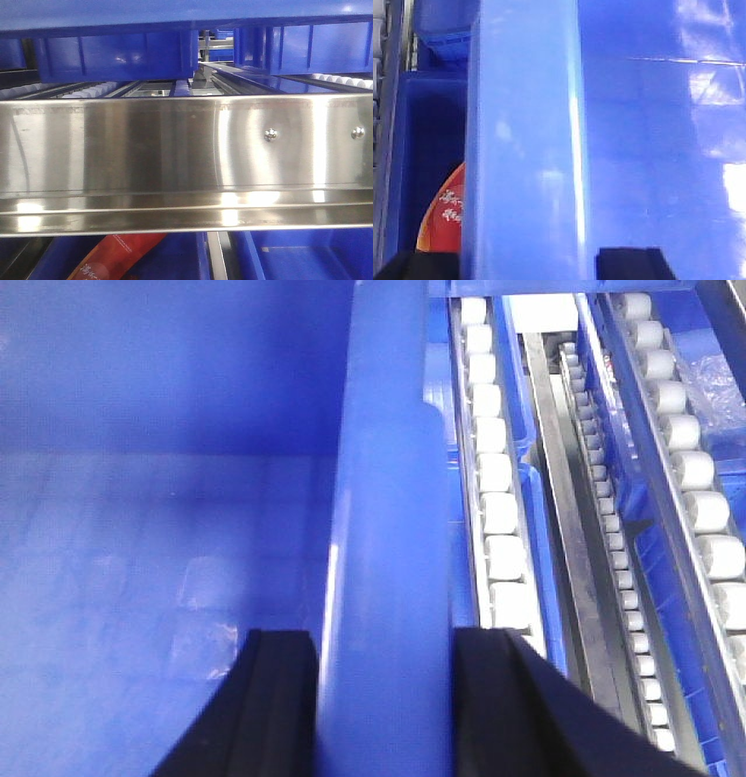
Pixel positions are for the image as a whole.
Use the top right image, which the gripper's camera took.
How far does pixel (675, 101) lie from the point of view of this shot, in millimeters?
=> About 322 mm from the camera.
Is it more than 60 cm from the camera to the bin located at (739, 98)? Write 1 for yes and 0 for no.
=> 0
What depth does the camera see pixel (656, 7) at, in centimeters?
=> Depth: 29.0 cm.
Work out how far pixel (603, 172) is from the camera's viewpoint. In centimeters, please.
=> Somewhere near 30.0 cm.
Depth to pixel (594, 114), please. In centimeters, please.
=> 31.1 cm, roughly.
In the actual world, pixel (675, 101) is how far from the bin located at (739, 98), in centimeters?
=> Roughly 3.8 cm in a straight line.
